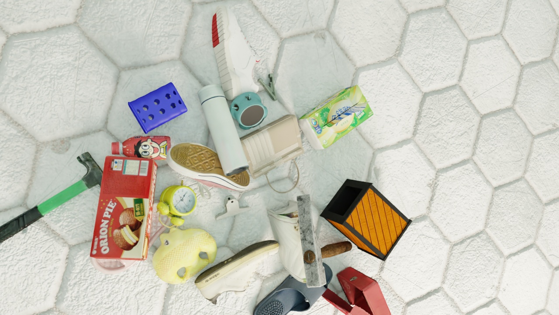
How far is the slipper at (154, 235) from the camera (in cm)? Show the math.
Opposite edges: (90, 260), (157, 201)
Physical size across the line of sight ≈ 22.0 cm
Size in pixels = √((157 − 90)² + (260 − 201)²) = 89 px
Focal length ≈ 400 px
Depth = focal length × physical size / size in pixels = 400 × 22.0 / 89 = 98.9 cm
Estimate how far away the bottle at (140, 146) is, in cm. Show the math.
Opposite edges: (111, 146), (171, 146)
Physical size across the line of sight ≈ 14.7 cm
Size in pixels = 171 − 111 = 60 px
Depth = focal length × physical size / size in pixels = 400 × 14.7 / 60 = 98.0 cm
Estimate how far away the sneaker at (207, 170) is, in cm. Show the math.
Opposite edges: (169, 150), (249, 184)
Physical size across the line of sight ≈ 22.3 cm
Size in pixels = √((249 − 169)² + (184 − 150)²) = 87 px
Depth = focal length × physical size / size in pixels = 400 × 22.3 / 87 = 102.5 cm
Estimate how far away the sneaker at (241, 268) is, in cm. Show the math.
Opposite edges: (198, 289), (278, 244)
Physical size across the line of sight ≈ 24.5 cm
Size in pixels = √((278 − 198)² + (289 − 244)²) = 92 px
Depth = focal length × physical size / size in pixels = 400 × 24.5 / 92 = 106.5 cm
